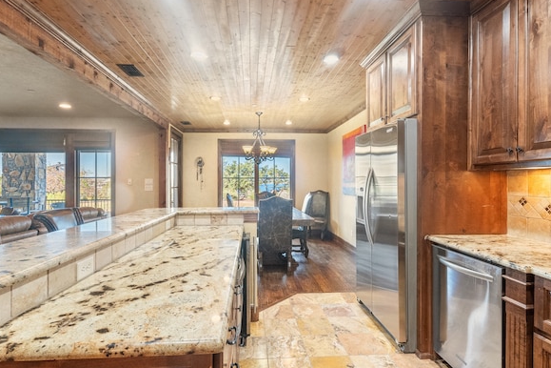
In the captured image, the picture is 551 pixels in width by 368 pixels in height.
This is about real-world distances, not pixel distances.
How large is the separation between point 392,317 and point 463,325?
0.58 m

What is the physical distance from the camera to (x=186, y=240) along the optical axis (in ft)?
6.03

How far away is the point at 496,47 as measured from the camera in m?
1.95

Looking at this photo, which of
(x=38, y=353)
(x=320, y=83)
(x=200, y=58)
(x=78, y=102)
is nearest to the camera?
(x=38, y=353)

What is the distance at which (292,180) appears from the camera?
23.1 feet

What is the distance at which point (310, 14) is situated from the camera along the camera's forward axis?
223 cm

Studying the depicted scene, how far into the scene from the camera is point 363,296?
2.91 m

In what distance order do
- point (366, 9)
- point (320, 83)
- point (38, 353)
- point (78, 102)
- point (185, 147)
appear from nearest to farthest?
point (38, 353), point (366, 9), point (320, 83), point (78, 102), point (185, 147)

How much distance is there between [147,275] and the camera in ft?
3.83

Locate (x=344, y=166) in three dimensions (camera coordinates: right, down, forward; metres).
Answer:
(1.28, -0.33, 5.72)

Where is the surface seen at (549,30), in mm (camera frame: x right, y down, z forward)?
(1412, -791, 1618)

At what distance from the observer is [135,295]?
0.95 metres

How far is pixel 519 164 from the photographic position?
183 centimetres

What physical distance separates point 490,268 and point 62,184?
22.2ft

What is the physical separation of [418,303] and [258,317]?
1338 millimetres

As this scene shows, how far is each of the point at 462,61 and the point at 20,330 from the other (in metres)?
2.71

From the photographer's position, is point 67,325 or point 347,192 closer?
point 67,325

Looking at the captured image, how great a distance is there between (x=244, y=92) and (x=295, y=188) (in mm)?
3329

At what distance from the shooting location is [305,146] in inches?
276

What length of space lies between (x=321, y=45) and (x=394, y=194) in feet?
4.77

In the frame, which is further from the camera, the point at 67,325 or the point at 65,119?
the point at 65,119

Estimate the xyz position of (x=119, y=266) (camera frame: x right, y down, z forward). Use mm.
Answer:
(-678, 358, 1284)
